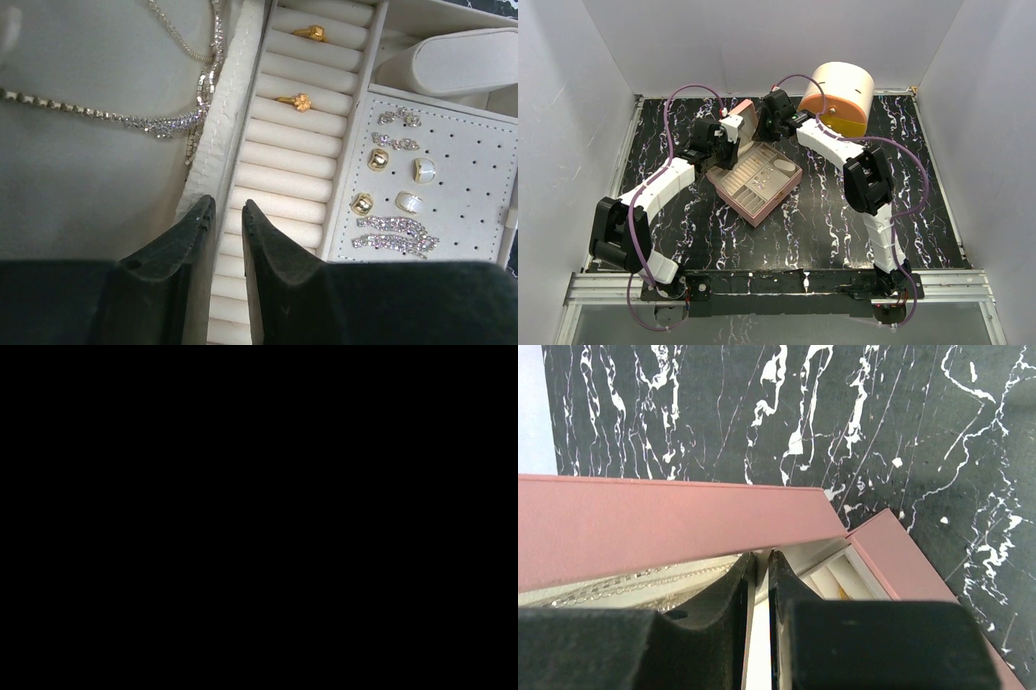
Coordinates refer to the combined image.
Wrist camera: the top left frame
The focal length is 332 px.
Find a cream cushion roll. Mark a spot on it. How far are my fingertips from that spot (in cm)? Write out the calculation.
Where the fingertips would meet: at (227, 204), depth ≈ 14.9 cm
Cream cushion roll: at (464, 59), depth ≈ 18.2 cm
Forward = object depth - fingertip depth = 18.2 - 14.9 = 3.3 cm
Right of the fingertips ≈ 13.2 cm
Down from the fingertips ≈ -7.6 cm
Straight-line distance = sqrt(forward^2 + right^2 + down^2) = sqrt(3.3^2 + 13.2^2 + (-7.6)^2) = 15.6 cm
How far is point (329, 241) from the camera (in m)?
0.189
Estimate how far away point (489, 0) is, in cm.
26.6
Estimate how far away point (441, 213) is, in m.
0.192
